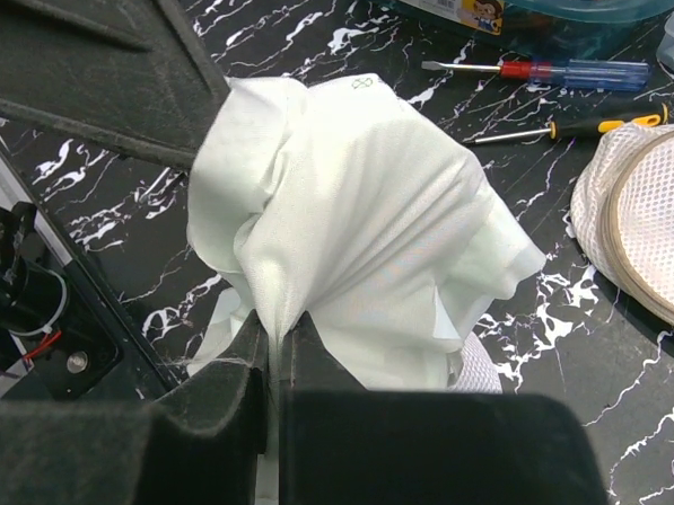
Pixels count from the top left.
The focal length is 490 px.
Operator: The white bra at (357, 236) and pixel (579, 356): distance?
Robot: 11.6 in
Operator: Depth order question: does pixel (66, 17) come after the white bra at (357, 236) going away from the camera? Yes or no?
Robot: No
Operator: what's the real distance pixel (505, 154) to pixel (291, 325)
Robot: 14.7 in
Operator: In this picture, how far from the camera is pixel (291, 325)?
Robot: 4.7 in
Operator: What's the distance between pixel (543, 389) and pixel (637, 90)?
Robot: 11.0 in
Operator: What depth does the camera see pixel (579, 356) at?
Robot: 14.1 in
Operator: Camera distance of pixel (670, 474)?
Robot: 12.5 in
Operator: What's farther from the viewpoint: pixel (543, 389) or pixel (505, 154)?
Robot: Pixel (505, 154)
